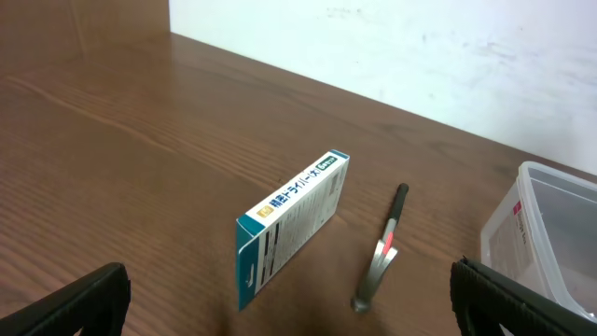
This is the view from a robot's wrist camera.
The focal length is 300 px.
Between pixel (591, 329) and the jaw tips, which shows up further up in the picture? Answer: the jaw tips
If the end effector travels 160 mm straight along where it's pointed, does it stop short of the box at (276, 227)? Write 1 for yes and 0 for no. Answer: 0
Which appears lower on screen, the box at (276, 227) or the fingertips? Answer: the fingertips
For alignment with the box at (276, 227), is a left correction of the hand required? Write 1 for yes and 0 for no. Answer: 1
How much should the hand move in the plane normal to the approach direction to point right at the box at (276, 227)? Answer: 17 mm to the left, 63 mm down
